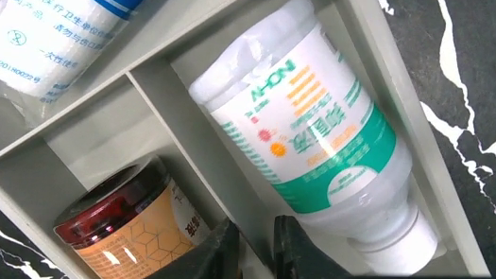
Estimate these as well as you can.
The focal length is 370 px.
Q1. Which side would I find the gauze roll at (66, 2) on relative to my fingers, left or right?
A1. left

Q2. The white bottle at (285, 95) left of the gripper? (Y/N)
A2. N

Q3. How far does the lid at (111, 204) sit to either side of the jaws? (in cm) Number only. Count right as positive.
A3. -5

Q4. what's the forward distance to the gauze roll at (66, 2) from the fingertips along the tool axis
(in cm) Number only.
A4. 2

